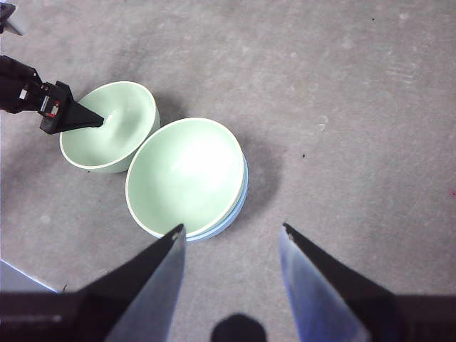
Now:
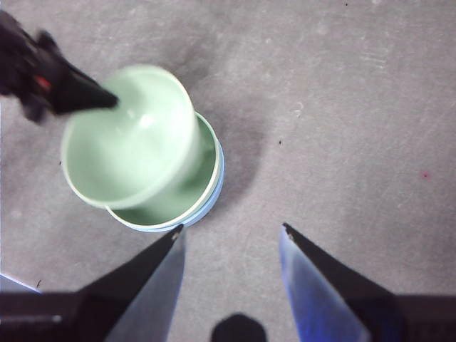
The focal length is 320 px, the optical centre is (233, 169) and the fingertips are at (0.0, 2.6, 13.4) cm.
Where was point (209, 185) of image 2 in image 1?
[233, 197]
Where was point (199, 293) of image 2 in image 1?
[220, 305]
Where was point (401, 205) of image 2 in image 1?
[428, 223]
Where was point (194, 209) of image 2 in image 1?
[218, 221]
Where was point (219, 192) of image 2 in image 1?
[242, 204]
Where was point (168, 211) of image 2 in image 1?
[194, 222]
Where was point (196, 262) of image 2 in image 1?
[217, 273]
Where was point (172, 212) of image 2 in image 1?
[197, 223]
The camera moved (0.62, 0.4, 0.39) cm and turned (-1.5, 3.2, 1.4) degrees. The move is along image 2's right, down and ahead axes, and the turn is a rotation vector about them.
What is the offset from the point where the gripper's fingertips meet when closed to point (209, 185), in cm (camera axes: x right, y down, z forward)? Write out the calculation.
Match in image 1: (233, 197)
Lens distortion: small
Without the rotation = (233, 197) rotated by (1.5, -3.2, -1.4) degrees = (216, 189)
Parallax in x = 216 - 209 = 7 px, too small to triangulate
Estimated depth ≈ 30.4 cm
Right of the camera = (x - centre x) × depth / focal length = (209 - 233) × 30.4 / 320 = -2.3 cm
Down from the camera = (y - centre y) × depth / focal length = (185 - 169) × 30.4 / 320 = 1.5 cm
Offset = (right, down, depth) - fingertips = (-2.3, 1.5, 30.4) - (0.0, 2.6, 13.4) = (-2.3, -1.1, 17.0) cm
Between the fingers? no
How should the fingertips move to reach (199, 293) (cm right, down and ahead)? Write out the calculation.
Match in image 1: (220, 305)
Lens distortion: small
Without the rotation = (220, 305) rotated by (1.5, -3.2, -1.4) degrees = (205, 296)
Parallax in x = 205 - 199 = 6 px, too small to triangulate
Estimated depth ≈ 33.5 cm
Right of the camera = (x - centre x) × depth / focal length = (199 - 233) × 33.5 / 320 = -3.6 cm
Down from the camera = (y - centre y) × depth / focal length = (293 - 169) × 33.5 / 320 = 13.0 cm
Offset = (right, down, depth) - fingertips = (-3.6, 13.0, 33.5) - (0.0, 2.6, 13.4) = (-3.6, 10.4, 20.1) cm
Between the fingers? no
